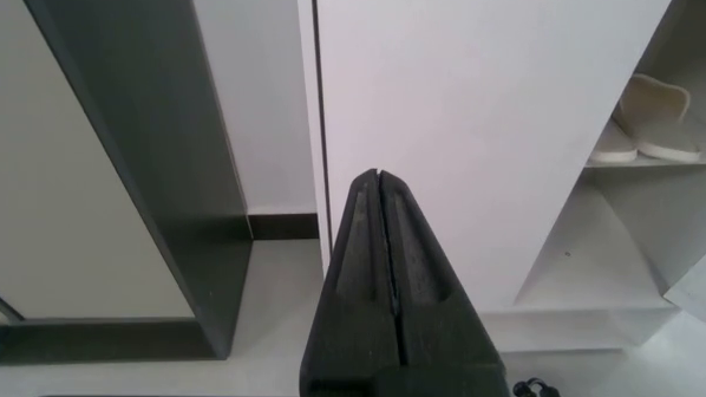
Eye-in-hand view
The range from the camera to point (248, 73) is 25.3 inches.
The range from the camera to point (256, 220) is 34.3 inches.
The range from the camera to point (697, 179) is 22.4 inches.
The range from the camera to point (609, 253) is 26.8 inches.
The range from the camera to point (221, 375) is 27.0 inches.
